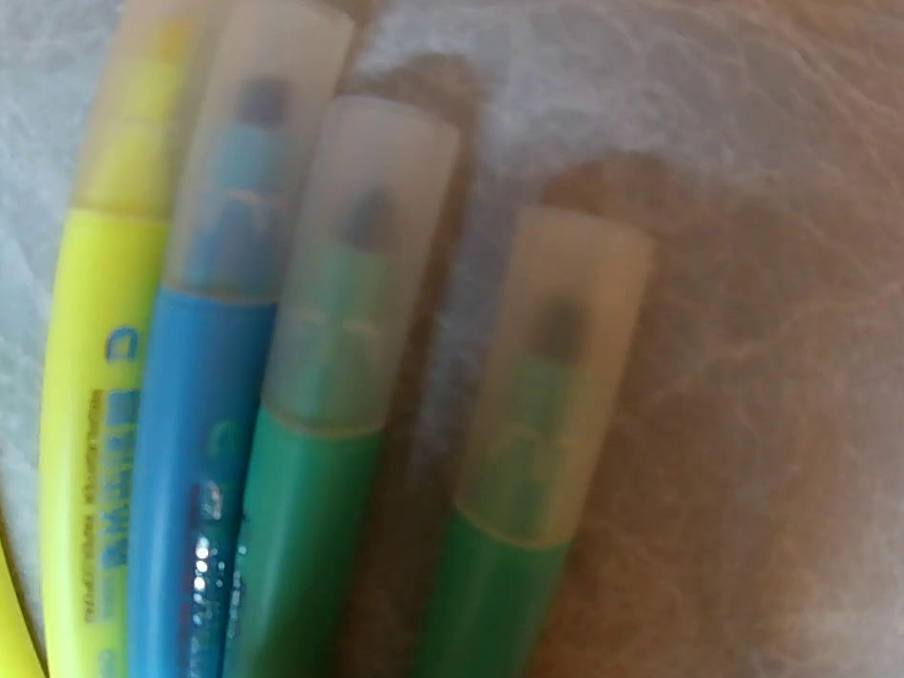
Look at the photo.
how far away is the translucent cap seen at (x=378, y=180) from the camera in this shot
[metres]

The translucent cap seen at (x=378, y=180) sits about 0.067 metres away.

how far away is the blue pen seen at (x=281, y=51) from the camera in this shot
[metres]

The blue pen seen at (x=281, y=51) sits about 0.067 metres away.

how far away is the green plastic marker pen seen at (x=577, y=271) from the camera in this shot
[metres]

The green plastic marker pen seen at (x=577, y=271) sits about 0.067 metres away.

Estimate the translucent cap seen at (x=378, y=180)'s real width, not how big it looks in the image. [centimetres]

That'd be about 1.5 centimetres.

